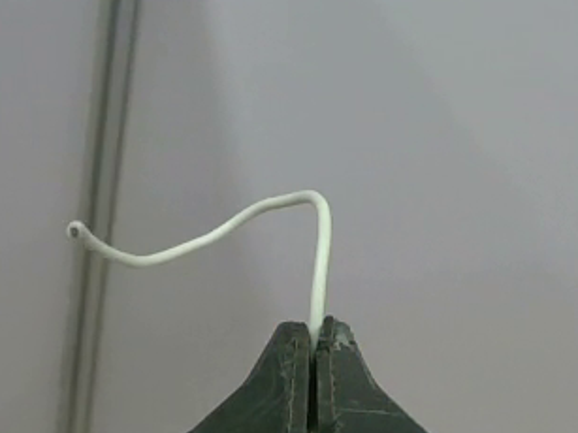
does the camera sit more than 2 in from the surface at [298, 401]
yes
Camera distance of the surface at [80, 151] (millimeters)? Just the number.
750
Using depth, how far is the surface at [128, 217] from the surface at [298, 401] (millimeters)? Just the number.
720
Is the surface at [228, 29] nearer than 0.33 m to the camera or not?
no
